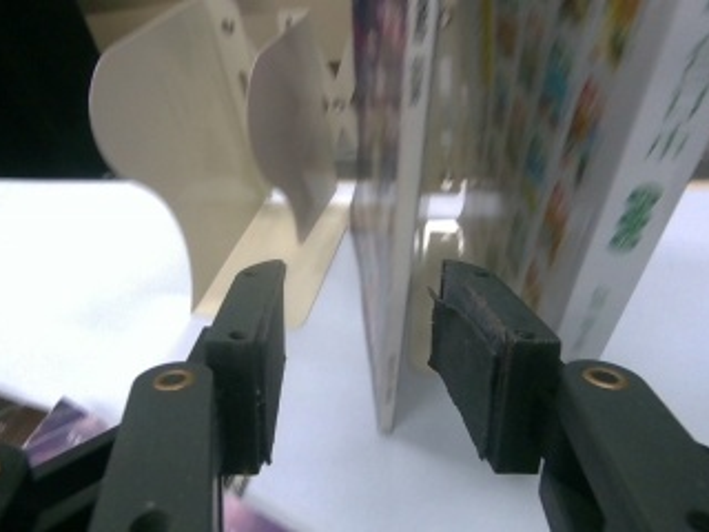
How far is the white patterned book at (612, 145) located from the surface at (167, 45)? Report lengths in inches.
10.3 inches
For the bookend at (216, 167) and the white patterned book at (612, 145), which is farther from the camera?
the bookend
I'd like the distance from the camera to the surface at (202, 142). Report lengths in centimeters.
33.1 centimeters
